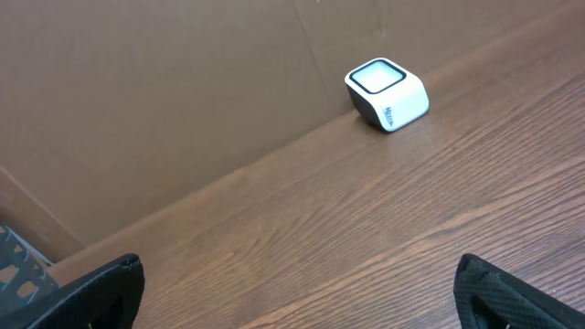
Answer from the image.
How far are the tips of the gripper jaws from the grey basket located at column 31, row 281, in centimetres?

My estimate: 28.0 cm.

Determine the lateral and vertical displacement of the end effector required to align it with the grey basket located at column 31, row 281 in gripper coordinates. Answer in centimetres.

It's 22.4 cm to the left and 12.8 cm down.

